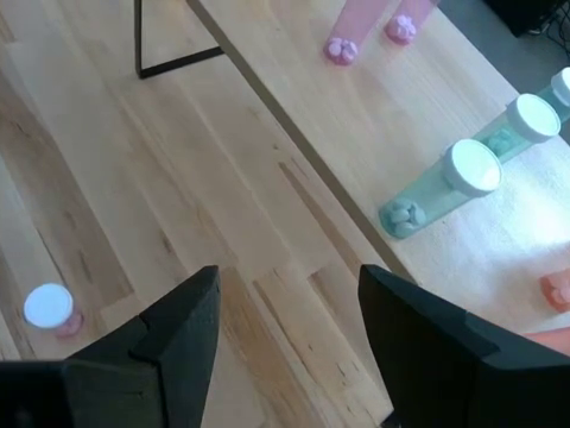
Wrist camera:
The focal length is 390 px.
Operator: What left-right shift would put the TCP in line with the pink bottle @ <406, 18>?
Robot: right 10.4 centimetres
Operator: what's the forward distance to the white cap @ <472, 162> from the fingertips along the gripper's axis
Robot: 6.5 centimetres
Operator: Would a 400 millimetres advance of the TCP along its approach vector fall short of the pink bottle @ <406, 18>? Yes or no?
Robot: no
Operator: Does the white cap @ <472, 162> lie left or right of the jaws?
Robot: right
